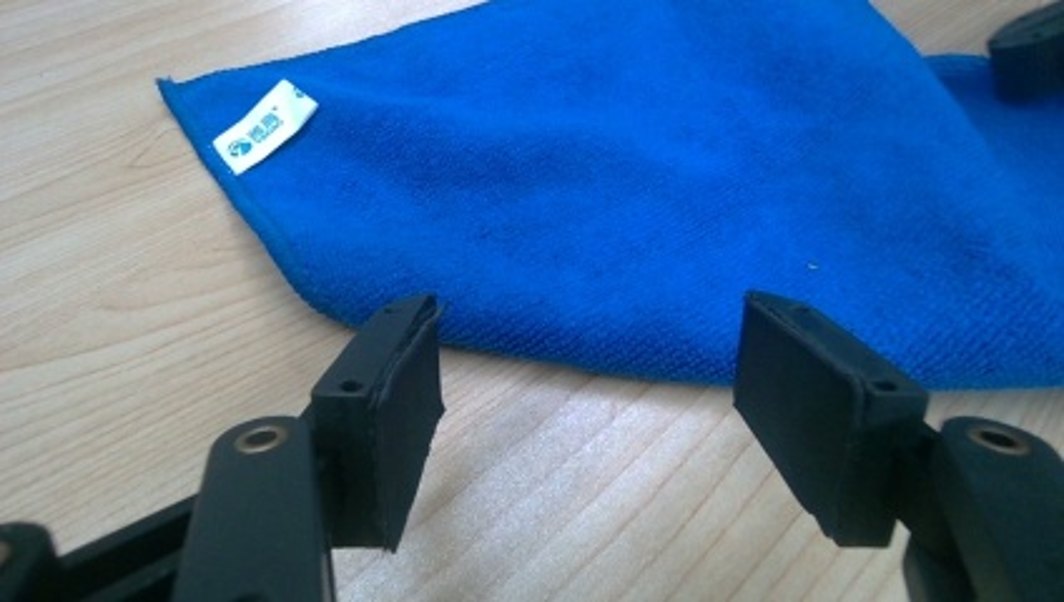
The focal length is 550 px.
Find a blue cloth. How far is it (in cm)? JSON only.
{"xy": [585, 164], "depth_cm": 17.8}
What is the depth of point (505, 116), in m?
0.191
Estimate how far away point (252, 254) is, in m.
0.161
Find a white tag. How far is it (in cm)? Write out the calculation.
Pixel: (282, 111)
Edges: (226, 163), (302, 94)
Apparent span = sqrt((302 - 226)^2 + (163 - 94)^2) = 103 px
True span: about 3.5 cm
Distance from the camera = focal length * true span / apparent span = 550 * 3.5 / 103 = 18.7 cm
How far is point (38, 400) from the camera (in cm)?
13.3
